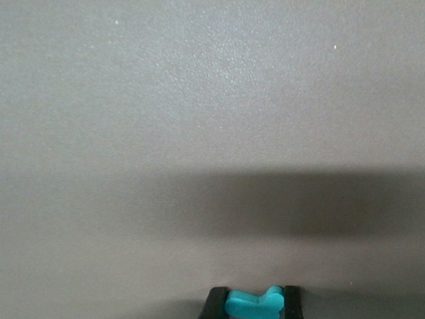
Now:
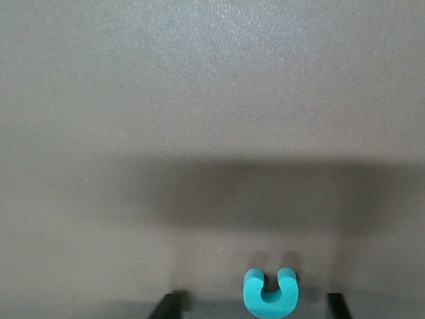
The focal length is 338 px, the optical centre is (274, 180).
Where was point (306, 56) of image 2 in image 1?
[233, 273]
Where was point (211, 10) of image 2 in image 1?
[149, 248]
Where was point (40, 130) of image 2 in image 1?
out of view
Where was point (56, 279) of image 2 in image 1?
out of view
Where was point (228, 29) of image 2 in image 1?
[165, 261]
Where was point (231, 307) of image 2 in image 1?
out of view
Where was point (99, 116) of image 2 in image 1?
out of view
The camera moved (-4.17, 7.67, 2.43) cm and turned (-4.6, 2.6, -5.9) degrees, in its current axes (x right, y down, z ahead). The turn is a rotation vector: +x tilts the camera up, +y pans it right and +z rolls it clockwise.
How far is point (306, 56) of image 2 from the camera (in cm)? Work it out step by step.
In image 1: (233, 273)
Lens distortion: small
Corrected for the turn = (233, 273) rotated by (4.6, -2.6, 5.9) degrees = (210, 240)
Parallax in y = 240 − 56 = 184 px
Pixels from centre = 240 − 180 = 60 px
Depth = (focal length × move down − pixels from centre × move ahead) ÷ parallax = (338 × 7.67 − 60 × 2.43) ÷ 184 = (2592.46 − 145.8) ÷ 184 = 2446.66 ÷ 184 = 13.3 cm
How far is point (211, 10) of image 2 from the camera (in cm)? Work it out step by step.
In image 1: (149, 248)
Lens distortion: small
Corrected for the turn = (149, 248) rotated by (4.6, -2.6, 5.9) degrees = (128, 207)
Parallax in y = 207 − 10 = 197 px
Pixels from centre = 207 − 180 = 27 px
Depth = (focal length × move down − pixels from centre × move ahead) ÷ parallax = (338 × 7.67 − 27 × 2.43) ÷ 197 = (2592.46 − 65.61) ÷ 197 = 2526.85 ÷ 197 = 12.8 cm
